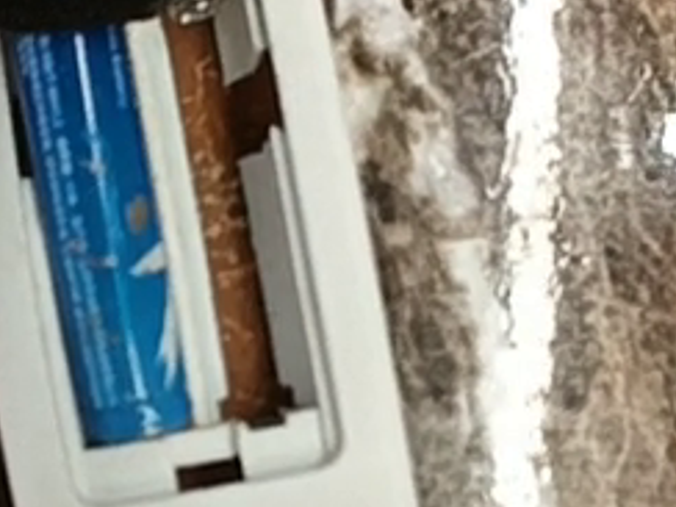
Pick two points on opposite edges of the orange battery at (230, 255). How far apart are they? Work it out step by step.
True span: about 3.9 cm
Edge pixels: (194, 17), (256, 425)
Span in the image = sqrt((256 - 194)^2 + (425 - 17)^2) = 413 px
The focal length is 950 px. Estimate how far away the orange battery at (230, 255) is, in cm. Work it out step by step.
Depth = focal length * true span / span in the image = 950 * 3.9 / 413 = 9.0 cm
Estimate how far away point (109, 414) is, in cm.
8.2
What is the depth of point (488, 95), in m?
0.106
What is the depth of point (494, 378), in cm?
10.4
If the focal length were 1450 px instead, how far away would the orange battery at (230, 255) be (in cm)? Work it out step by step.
Depth = focal length * true span / span in the image = 1450 * 3.9 / 413 = 13.7 cm
